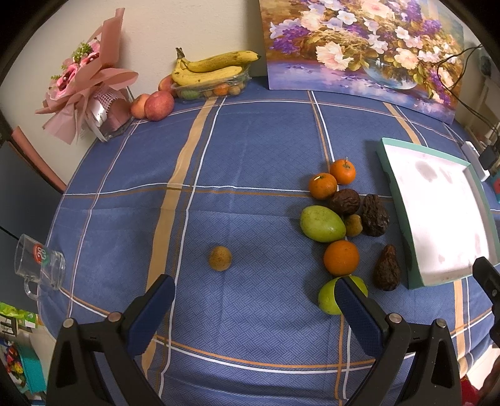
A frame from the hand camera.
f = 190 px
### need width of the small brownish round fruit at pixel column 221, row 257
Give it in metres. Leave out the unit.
0.025

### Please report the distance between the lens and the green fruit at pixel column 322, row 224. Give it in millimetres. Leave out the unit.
186

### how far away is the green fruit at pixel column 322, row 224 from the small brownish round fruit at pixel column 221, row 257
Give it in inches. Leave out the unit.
4.3

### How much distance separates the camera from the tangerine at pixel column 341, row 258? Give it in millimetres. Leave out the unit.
171

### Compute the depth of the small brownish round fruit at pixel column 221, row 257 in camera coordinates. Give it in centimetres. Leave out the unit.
19.6

